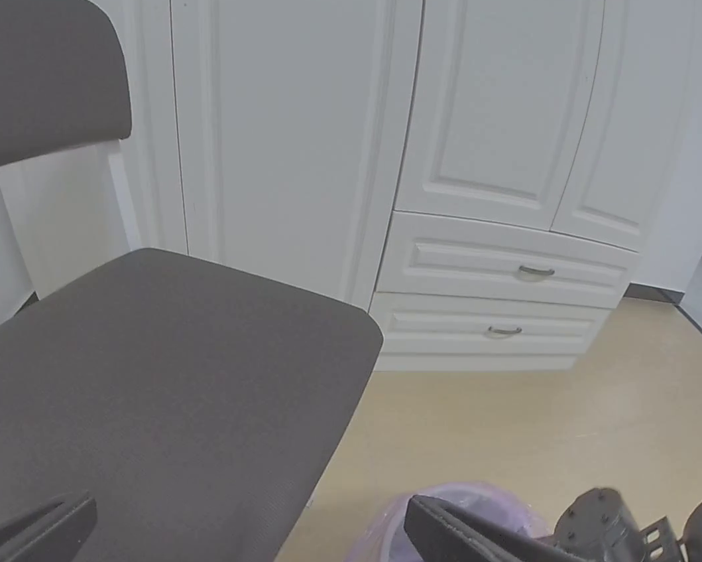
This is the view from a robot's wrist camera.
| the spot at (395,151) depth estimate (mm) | 634 |
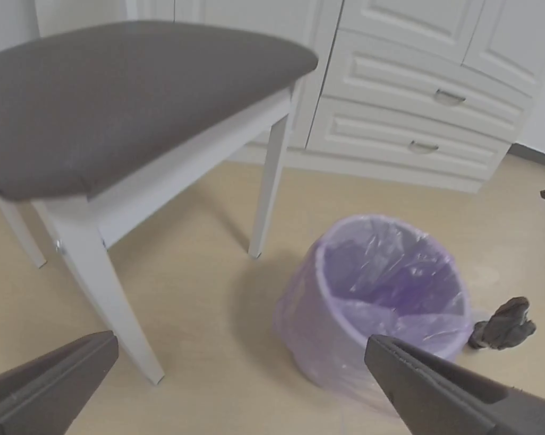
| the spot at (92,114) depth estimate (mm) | 121 |
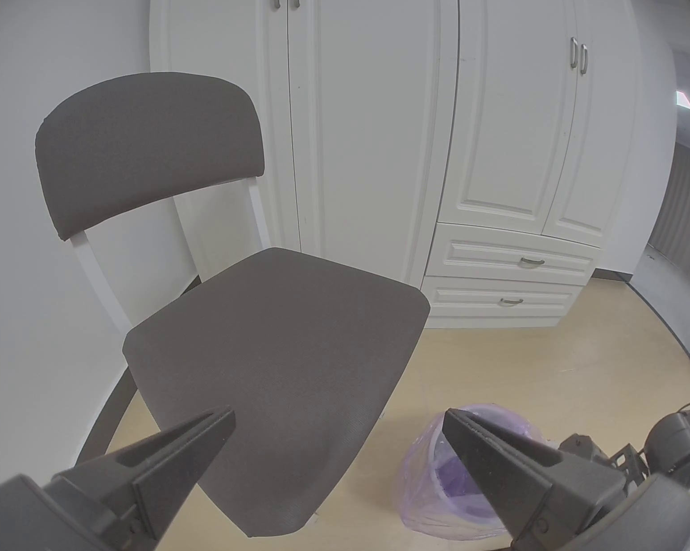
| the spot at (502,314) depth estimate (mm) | 840 |
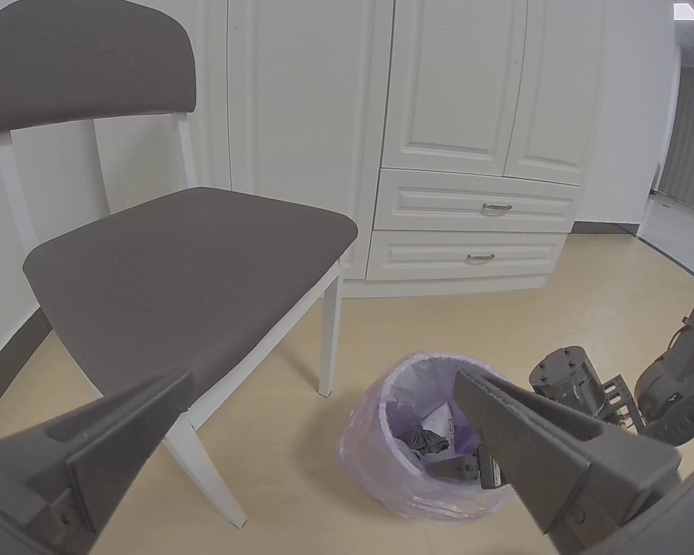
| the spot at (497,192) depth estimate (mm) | 821 |
